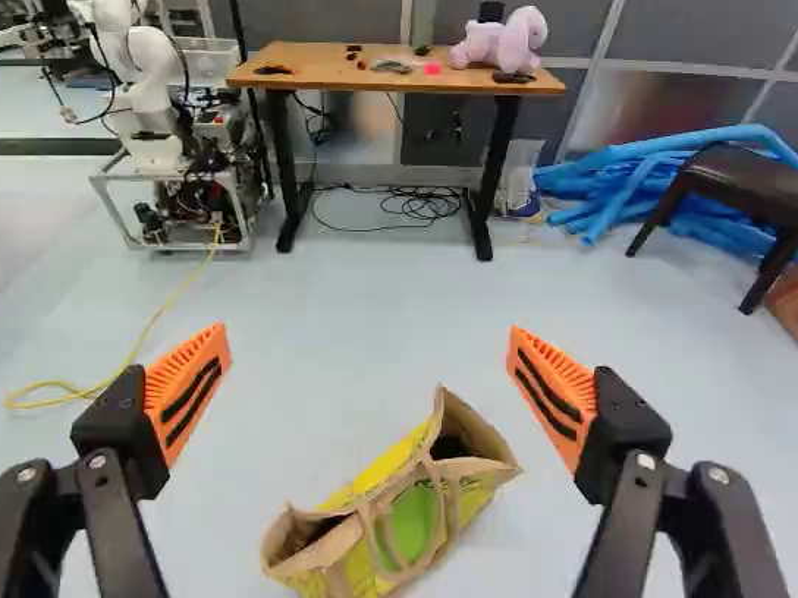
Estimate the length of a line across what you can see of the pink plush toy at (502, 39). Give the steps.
True size ≈ 25.9 cm
Opposite edges: (465, 39), (544, 39)
Apparent size = 544 - 465 = 79 px
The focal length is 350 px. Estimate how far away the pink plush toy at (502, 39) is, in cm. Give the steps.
Distance = focal length × true size / apparent size = 350 × 25.9 / 79 = 114.7 cm
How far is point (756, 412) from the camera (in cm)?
103.3
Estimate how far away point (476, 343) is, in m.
1.214
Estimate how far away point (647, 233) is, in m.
1.484
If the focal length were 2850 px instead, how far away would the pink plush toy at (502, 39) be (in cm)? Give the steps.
Distance = focal length × true size / apparent size = 2850 × 25.9 / 79 = 934.4 cm
